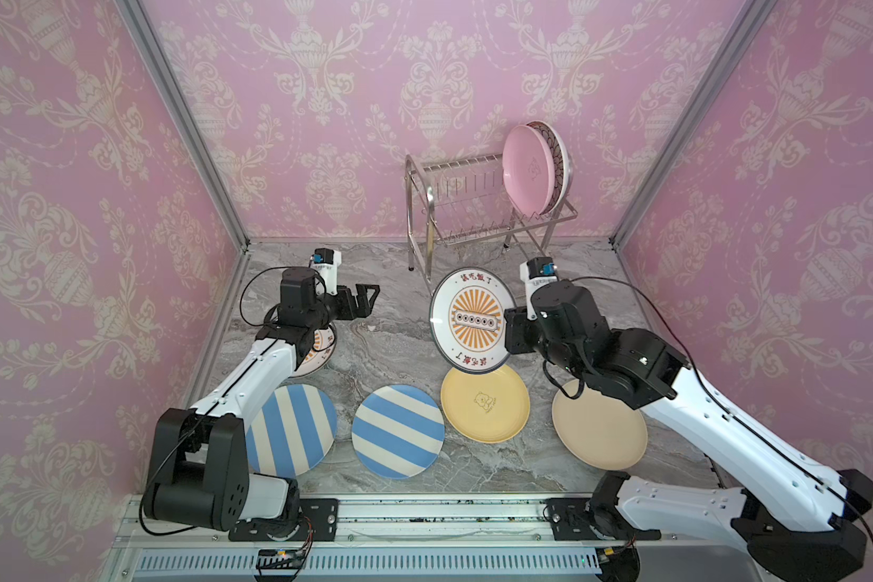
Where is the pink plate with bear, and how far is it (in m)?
(521, 157), 0.905 m
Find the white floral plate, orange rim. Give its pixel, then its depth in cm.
(561, 156), 76.8 cm
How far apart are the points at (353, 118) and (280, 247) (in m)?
0.476
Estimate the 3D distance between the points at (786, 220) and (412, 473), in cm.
85.9
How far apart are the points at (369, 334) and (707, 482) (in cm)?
79.2
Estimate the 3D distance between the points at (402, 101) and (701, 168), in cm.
72.4
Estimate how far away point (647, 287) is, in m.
1.137
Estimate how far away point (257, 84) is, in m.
0.902
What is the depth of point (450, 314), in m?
0.785
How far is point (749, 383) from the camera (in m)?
0.802
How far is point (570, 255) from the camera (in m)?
1.200
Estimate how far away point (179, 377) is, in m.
0.951
